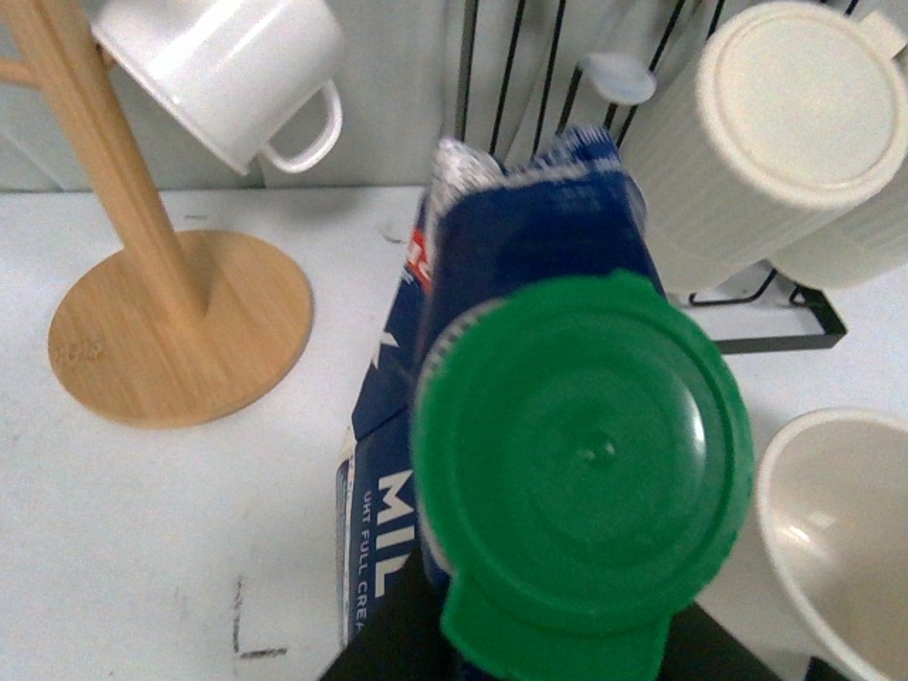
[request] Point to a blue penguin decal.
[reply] This image doesn't seem to have a blue penguin decal in it.
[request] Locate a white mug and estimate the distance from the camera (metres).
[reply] (229, 64), 0.189 metres
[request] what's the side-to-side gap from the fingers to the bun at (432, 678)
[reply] I can't tell, because I don't see any bun.
